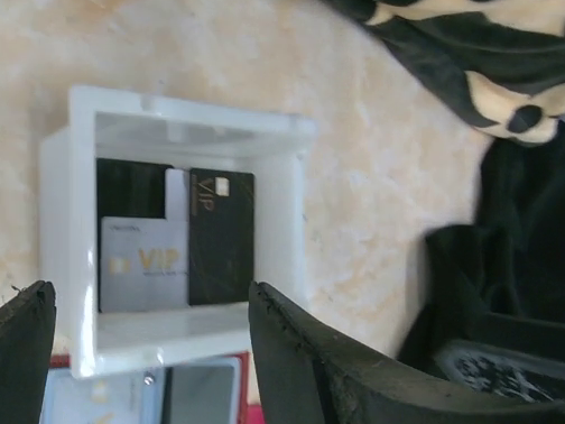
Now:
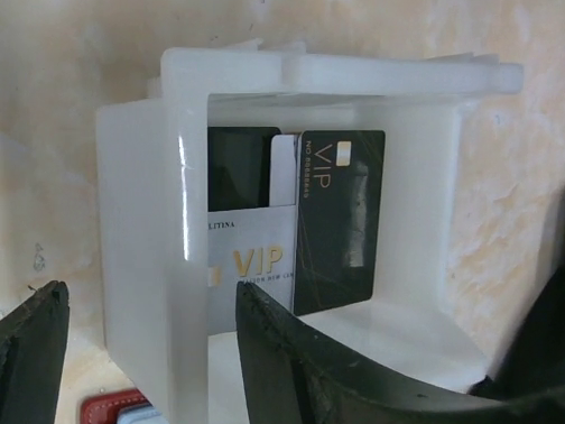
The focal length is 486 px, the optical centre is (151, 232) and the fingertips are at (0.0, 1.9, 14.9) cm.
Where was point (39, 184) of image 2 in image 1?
out of view
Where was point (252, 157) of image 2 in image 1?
[153, 183]
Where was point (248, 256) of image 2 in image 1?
[150, 254]
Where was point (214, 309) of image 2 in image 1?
[124, 292]
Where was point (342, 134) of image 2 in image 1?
[221, 172]
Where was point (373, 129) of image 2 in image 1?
[246, 172]
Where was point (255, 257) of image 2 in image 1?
[155, 256]
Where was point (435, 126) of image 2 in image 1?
[283, 168]
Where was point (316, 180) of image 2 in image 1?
[201, 203]
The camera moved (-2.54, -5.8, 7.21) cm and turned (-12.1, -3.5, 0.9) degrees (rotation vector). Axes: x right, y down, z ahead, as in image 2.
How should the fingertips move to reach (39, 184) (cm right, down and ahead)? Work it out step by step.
Match in image 1: out of view, so can't triangulate
Depth by eye ≈ 17.9 cm
Right of the camera = (x - centre x) * depth / focal length = (39 - 151) * 17.9 / 486 = -4.1 cm
Down from the camera = (y - centre y) * depth / focal length = (184 - 232) * 17.9 / 486 = -1.8 cm
Offset = (right, down, depth) - fingertips = (-4.1, -1.8, 17.9) - (0.0, 1.9, 14.9) = (-4.1, -3.7, 3.0) cm
If I closed now, would that point be between the fingertips? no
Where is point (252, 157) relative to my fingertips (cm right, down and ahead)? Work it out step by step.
Match in image 1: (153, 183)
Lens distortion: small
Without the rotation = (153, 183) rotated by (12.1, 3.5, -0.9) degrees = (182, 75)
Disparity in y = 75 - 157 = -82 px
Pixels from centre = 75 - 232 = -157 px
Depth = (focal length * move down - pixels from centre * move ahead) / disparity = (486 * (-5.8) - (-157) * 7.21) / (-82) = (-2818.8 - (-1131.97)) / (-82) = -1686.83 / (-82) = 20.6 cm
Right of the camera = (x - centre x) * depth / focal length = (252 - 151) * 20.6 / 486 = 4.3 cm
Down from the camera = (y - centre y) * depth / focal length = (157 - 232) * 20.6 / 486 = -3.2 cm
Offset = (right, down, depth) - fingertips = (4.3, -3.2, 20.6) - (0.0, 1.9, 14.9) = (4.3, -5.1, 5.7) cm
If I closed now, would that point be between the fingertips? no
